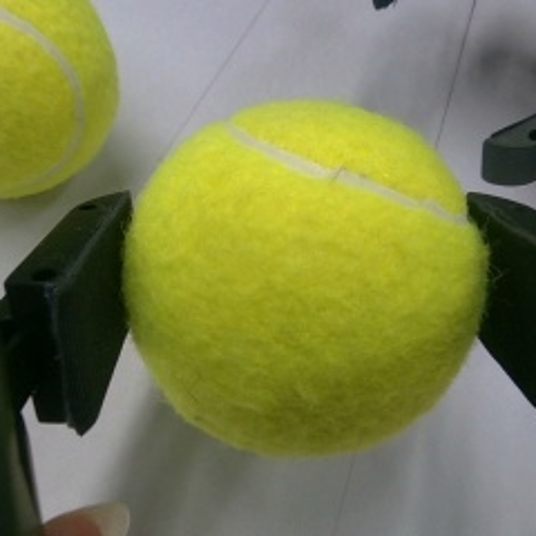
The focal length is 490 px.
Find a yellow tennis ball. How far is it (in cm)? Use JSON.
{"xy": [307, 249], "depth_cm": 7.4}
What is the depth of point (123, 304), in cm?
10.0
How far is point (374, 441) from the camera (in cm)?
8.7
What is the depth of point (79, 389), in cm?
7.9
